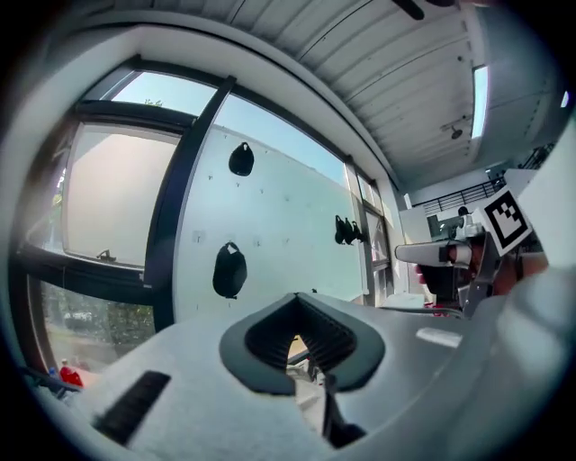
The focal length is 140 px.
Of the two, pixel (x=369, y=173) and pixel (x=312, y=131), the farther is pixel (x=369, y=173).
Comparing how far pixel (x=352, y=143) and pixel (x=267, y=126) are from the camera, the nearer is pixel (x=267, y=126).
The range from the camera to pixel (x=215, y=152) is 2.2 ft.
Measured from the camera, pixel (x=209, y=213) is 2.0 ft away.
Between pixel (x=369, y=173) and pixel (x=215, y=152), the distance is 7.7 ft.
